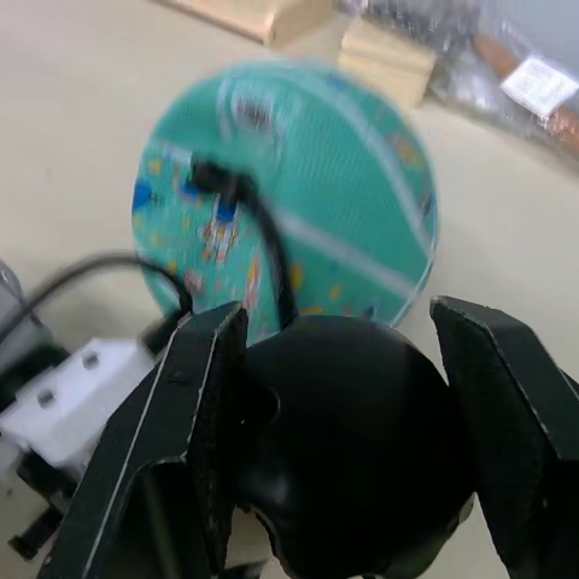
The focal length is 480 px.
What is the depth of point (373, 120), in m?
0.212
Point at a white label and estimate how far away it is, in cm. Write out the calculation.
Pixel: (538, 85)
Edges: (515, 70), (564, 102)
Size in the image = sqrt((564 - 515)^2 + (102 - 70)^2) = 59 px
Physical size: about 6.1 cm
Distance = focal length * physical size / size in the image = 480 * 6.1 / 59 = 49.6 cm
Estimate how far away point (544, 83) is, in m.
0.477
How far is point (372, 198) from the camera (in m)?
0.204
